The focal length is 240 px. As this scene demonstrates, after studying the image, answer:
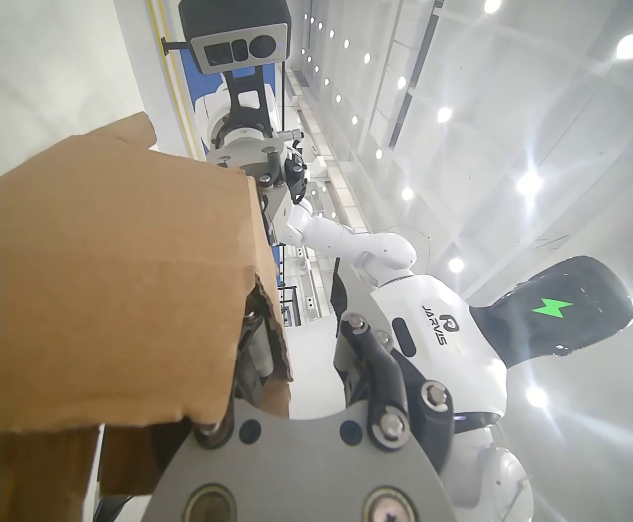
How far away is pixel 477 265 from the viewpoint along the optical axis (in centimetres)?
410.0

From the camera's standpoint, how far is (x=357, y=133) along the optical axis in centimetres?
648.1

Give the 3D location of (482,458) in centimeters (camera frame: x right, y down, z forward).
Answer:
(28.4, 30.6, 34.4)

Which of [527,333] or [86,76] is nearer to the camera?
[86,76]

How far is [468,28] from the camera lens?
11.017ft

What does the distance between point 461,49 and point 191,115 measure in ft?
14.45

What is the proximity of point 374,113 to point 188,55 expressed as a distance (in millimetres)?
4817

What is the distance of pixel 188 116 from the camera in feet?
8.66

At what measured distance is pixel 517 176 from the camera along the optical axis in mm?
3479

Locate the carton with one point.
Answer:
(124, 278)

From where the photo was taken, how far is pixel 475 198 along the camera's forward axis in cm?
405.9

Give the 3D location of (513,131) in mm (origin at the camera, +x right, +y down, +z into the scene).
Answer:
(3210, -2047, 3357)

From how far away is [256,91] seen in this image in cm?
21.2

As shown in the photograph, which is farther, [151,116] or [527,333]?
[151,116]

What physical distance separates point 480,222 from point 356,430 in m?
5.14

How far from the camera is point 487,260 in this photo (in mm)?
3988

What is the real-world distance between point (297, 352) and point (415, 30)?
6.25 metres

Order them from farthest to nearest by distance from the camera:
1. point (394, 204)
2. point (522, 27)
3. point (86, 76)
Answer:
1. point (394, 204)
2. point (522, 27)
3. point (86, 76)
